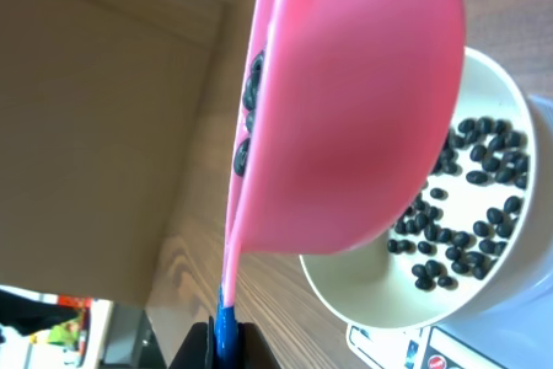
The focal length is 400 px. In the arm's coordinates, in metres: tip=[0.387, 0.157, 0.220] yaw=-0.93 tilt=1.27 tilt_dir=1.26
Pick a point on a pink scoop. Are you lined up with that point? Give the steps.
Pink scoop: pixel (360, 36)
Spot straight below the gripper: right of the picture
Error right in the picture ≈ 0.055 m (measured parallel to the ground, though from here the point appears left of the landing spot)
Error up in the picture ≈ 0.046 m
Picture right, in the arm's axes = (cos(yaw), sin(yaw)) = (cos(-0.93), sin(-0.93)) = (0.598, -0.802)
Picture up, in the arm's axes = (-sin(yaw), cos(yaw)) = (0.802, 0.598)
Move = error right × picture right + error up × picture up = 0.055 × (0.598, -0.802) + 0.046 × (0.802, 0.598) = (0.070, -0.017) m
Target = tip + move = (0.387, 0.157) + (0.070, -0.017) = (0.457, 0.140) m
Distance to move = √(0.070² + (-0.017)²) = 0.072 m
Lined up (within 0.02 m)? 0.072 ≥ 0.02, so no
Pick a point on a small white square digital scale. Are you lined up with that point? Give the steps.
Small white square digital scale: pixel (474, 367)
Spot straight below the gripper: right of the picture
Error right in the picture ≈ -0.074 m
Error up in the picture ≈ 0.005 m
Picture right, in the arm's axes = (cos(yaw), sin(yaw)) = (cos(-0.93), sin(-0.93)) = (0.598, -0.802)
Picture up, in the arm's axes = (-sin(yaw), cos(yaw)) = (0.802, 0.598)
Move = error right × picture right + error up × picture up = -0.074 × (0.598, -0.802) + 0.005 × (0.802, 0.598) = (-0.040, 0.062) m
Target = tip + move = (0.387, 0.157) + (-0.040, 0.062) = (0.347, 0.219) m
Distance to move = √((-0.040)² + 0.062²) = 0.074 m
Lined up (within 0.02 m)? 0.074 ≥ 0.02, so no
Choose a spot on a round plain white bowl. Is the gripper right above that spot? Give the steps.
Round plain white bowl: pixel (360, 278)
Spot straight below the gripper: right of the picture
Error right in the picture ≈ -0.115 m
Error up in the picture ≈ 0.065 m
Picture right, in the arm's axes = (cos(yaw), sin(yaw)) = (cos(-0.93), sin(-0.93)) = (0.598, -0.802)
Picture up, in the arm's axes = (-sin(yaw), cos(yaw)) = (0.802, 0.598)
Move = error right × picture right + error up × picture up = -0.115 × (0.598, -0.802) + 0.065 × (0.802, 0.598) = (-0.017, 0.131) m
Target = tip + move = (0.387, 0.157) + (-0.017, 0.131) = (0.370, 0.288) m
Distance to move = √((-0.017)² + 0.131²) = 0.132 m
Lined up (within 0.02 m)? 0.132 ≥ 0.02, so no
